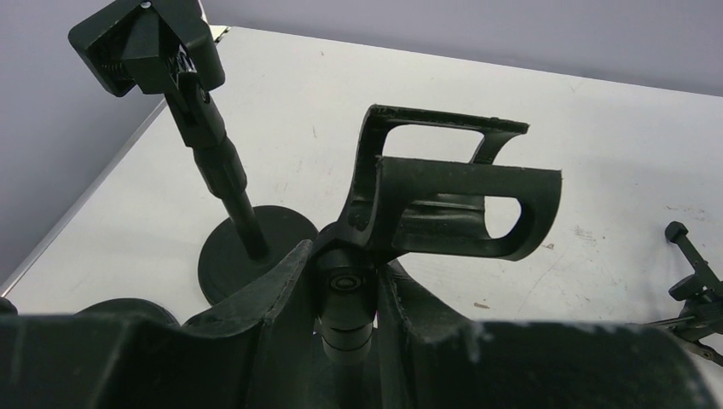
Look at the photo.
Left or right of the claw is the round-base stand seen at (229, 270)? left
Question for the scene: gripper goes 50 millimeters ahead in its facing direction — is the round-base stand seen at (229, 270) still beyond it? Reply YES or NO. YES
